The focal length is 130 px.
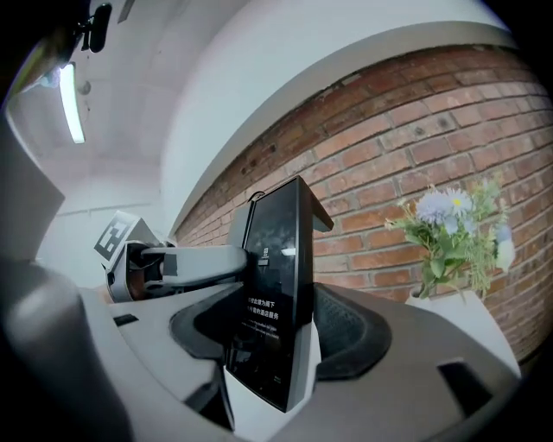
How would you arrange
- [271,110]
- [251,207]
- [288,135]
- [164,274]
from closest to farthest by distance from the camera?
[164,274], [251,207], [271,110], [288,135]

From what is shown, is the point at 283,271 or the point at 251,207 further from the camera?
the point at 251,207

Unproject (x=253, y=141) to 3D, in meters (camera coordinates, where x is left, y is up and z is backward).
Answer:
(0.100, 0.328, -0.487)

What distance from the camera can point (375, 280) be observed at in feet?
1.017

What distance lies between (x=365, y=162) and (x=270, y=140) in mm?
365

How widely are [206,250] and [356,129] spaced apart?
0.449 m

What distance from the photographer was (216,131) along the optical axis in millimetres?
488

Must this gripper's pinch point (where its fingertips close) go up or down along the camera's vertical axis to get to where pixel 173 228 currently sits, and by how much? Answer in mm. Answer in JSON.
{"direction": "down", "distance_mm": 61}

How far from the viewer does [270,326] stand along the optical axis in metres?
0.095

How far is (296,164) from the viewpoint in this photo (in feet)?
1.412

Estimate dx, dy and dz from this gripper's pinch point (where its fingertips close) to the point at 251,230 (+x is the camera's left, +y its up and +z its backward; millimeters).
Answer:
(20, 43, -30)

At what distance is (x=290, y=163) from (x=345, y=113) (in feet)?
0.796

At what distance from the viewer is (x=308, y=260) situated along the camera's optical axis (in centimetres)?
10.6

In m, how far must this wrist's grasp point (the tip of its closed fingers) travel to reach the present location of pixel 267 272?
0.008

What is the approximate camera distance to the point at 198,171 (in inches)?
25.28

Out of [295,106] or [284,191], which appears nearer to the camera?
[284,191]

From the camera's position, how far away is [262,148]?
0.517 metres

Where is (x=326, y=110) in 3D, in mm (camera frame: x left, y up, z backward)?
(-156, 353, -334)

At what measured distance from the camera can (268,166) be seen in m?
0.509

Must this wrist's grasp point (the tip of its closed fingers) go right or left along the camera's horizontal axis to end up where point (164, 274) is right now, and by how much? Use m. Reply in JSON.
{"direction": "left", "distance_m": 0.090}

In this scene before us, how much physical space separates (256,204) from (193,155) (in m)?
0.819

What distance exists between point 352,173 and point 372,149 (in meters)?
0.087

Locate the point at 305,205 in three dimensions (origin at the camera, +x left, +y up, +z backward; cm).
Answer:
(-2.5, 1.3, -11.7)

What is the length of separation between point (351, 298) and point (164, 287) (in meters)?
0.157

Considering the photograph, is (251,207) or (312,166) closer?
(251,207)

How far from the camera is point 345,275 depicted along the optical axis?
0.368 meters

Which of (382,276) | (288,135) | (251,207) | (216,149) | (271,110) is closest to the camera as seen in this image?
(251,207)
